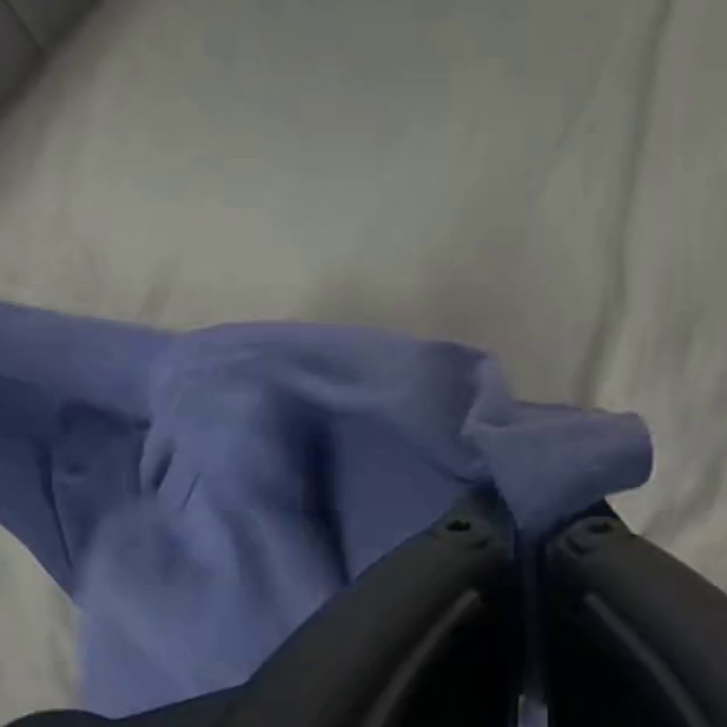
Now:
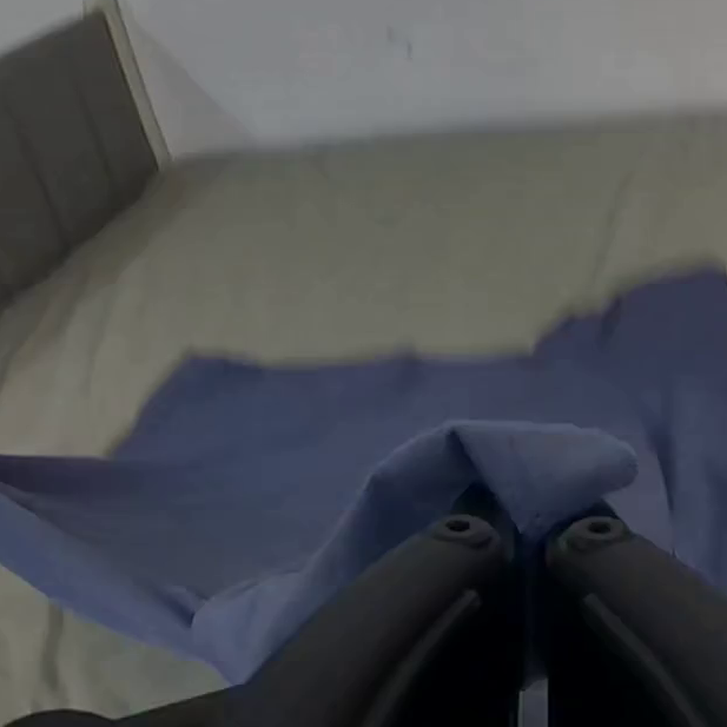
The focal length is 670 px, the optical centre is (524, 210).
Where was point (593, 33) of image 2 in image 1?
out of view
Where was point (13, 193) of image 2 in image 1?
out of view
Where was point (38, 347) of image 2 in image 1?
[15, 181]
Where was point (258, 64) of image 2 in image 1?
out of view
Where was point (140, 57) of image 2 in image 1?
out of view
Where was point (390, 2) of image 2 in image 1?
out of view
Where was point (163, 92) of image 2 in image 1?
out of view
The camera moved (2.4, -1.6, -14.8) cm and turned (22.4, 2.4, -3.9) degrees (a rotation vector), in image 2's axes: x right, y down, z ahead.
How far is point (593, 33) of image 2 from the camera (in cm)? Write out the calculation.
Same point in image 1: out of view, so can't triangulate
Depth ~ 108.8 cm
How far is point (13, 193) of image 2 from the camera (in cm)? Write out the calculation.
Same point in image 1: out of view, so can't triangulate
Depth ~ 89.7 cm
